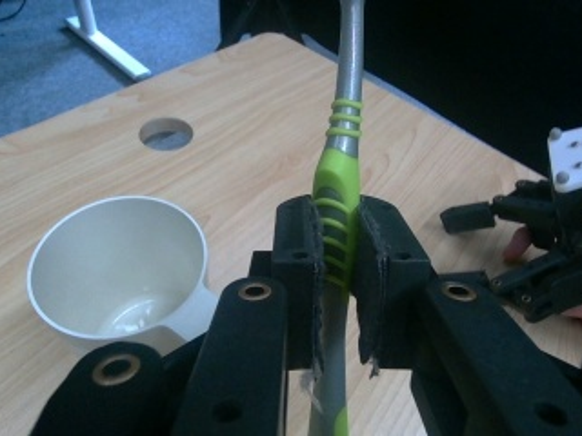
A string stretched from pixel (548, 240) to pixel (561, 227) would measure 3.3 centimetres.
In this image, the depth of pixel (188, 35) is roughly 171.9 centimetres.
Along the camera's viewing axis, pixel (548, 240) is 28.7 centimetres out.
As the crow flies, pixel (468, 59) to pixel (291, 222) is 127.1 centimetres.
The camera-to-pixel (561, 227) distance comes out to 25.7 centimetres.
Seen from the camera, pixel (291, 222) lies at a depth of 9.6 centimetres.
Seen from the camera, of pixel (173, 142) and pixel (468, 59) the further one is pixel (468, 59).
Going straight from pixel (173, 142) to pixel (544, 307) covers 33.2 centimetres.
